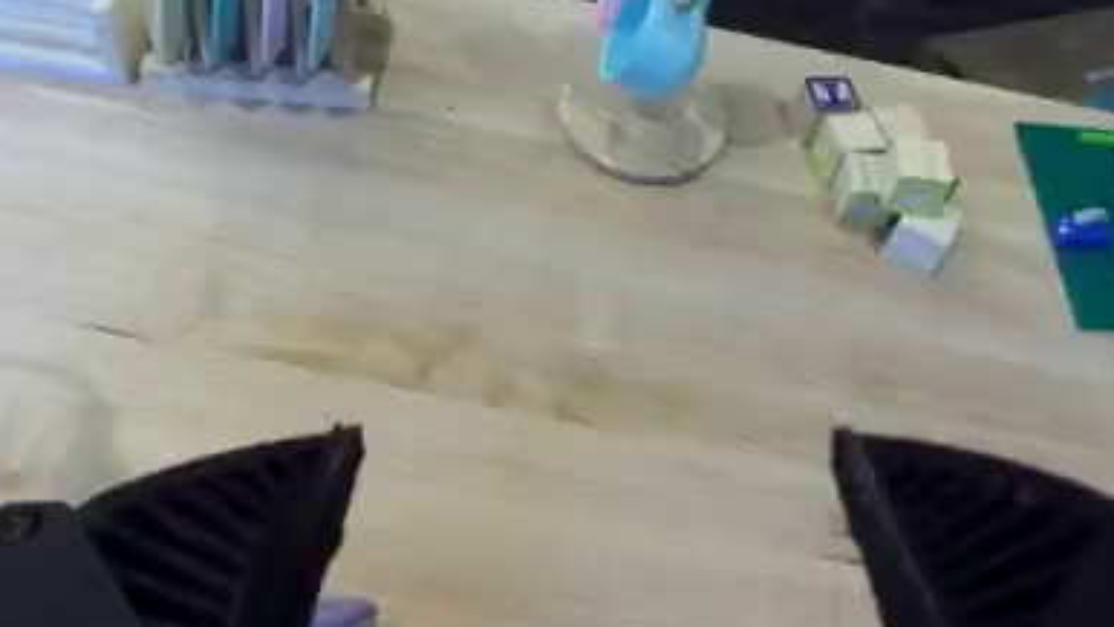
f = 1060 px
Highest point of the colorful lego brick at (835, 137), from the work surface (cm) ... 3
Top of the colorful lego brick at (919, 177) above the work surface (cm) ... 6
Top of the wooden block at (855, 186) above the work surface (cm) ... 3
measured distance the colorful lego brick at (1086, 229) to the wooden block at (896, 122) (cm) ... 13
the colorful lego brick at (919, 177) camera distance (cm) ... 56
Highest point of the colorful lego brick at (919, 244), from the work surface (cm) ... 3
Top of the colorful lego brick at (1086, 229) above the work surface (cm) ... 2
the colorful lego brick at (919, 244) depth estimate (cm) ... 58
